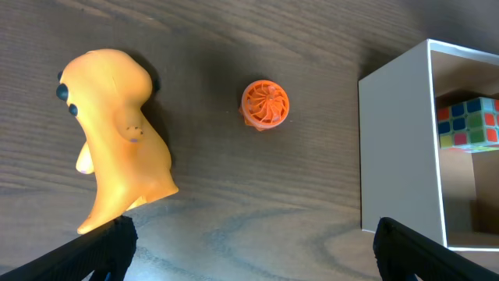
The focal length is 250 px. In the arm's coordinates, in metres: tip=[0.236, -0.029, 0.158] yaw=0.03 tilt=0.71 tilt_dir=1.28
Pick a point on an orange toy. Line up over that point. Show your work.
Orange toy: pixel (104, 89)
Going straight down, the gripper lands at: (206, 208)
Offset right in the image ≈ -0.088 m
Offset up in the image ≈ 0.093 m
Image right, in the arm's axes = (cos(yaw), sin(yaw)) = (cos(0.03), sin(0.03)) = (1.000, 0.030)
Image up, in the arm's axes = (-sin(yaw), cos(yaw)) = (-0.030, 1.000)
Move = offset right * image right + offset up * image up = -0.088 * (1.000, 0.030) + 0.093 * (-0.030, 1.000) = (-0.091, 0.090) m
Goal = tip + move = (0.236, -0.029) + (-0.091, 0.090) = (0.145, 0.061) m
Length of the move = sqrt((-0.091)^2 + 0.090^2) = 0.128 m
Lined up before the move (within 0.02 m)? 0.128 >= 0.02, so no
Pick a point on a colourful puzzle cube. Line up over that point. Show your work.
Colourful puzzle cube: pixel (468, 119)
Going straight down, the gripper lands at: (206, 208)
Offset right in the image ≈ 0.310 m
Offset up in the image ≈ 0.106 m
Image right, in the arm's axes = (cos(yaw), sin(yaw)) = (cos(0.03), sin(0.03)) = (1.000, 0.030)
Image up, in the arm's axes = (-sin(yaw), cos(yaw)) = (-0.030, 1.000)
Move = offset right * image right + offset up * image up = 0.310 * (1.000, 0.030) + 0.106 * (-0.030, 1.000) = (0.307, 0.115) m
Goal = tip + move = (0.236, -0.029) + (0.307, 0.115) = (0.543, 0.086) m
Length of the move = sqrt(0.307^2 + 0.115^2) = 0.328 m
Lined up before the move (within 0.02 m)? 0.328 >= 0.02, so no
